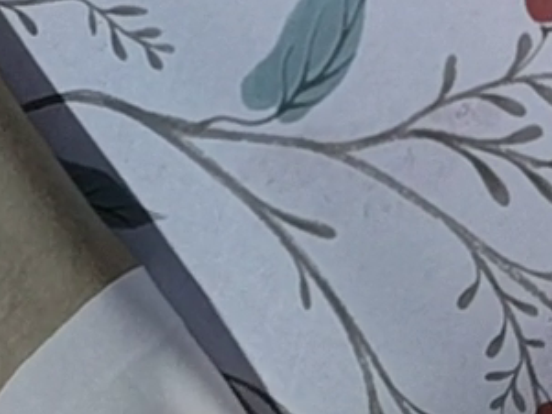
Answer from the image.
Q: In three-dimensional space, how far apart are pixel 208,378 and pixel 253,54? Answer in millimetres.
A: ~49 mm
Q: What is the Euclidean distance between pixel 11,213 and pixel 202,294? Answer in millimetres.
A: Around 35 mm.
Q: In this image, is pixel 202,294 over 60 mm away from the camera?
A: yes
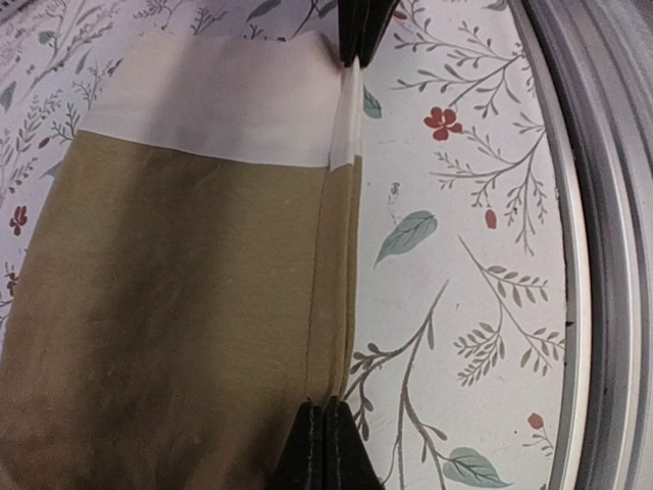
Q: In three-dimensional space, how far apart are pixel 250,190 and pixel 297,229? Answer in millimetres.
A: ~25 mm
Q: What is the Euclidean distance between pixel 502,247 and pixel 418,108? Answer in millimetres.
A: Around 73 mm.
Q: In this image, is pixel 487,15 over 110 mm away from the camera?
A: yes
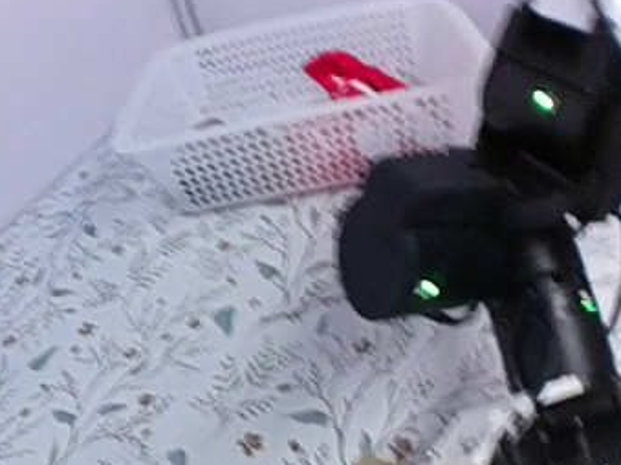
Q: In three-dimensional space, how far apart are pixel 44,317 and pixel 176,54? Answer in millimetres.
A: ~357 mm
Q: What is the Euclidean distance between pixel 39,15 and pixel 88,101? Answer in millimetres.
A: Around 137 mm.
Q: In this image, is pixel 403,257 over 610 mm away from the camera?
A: no
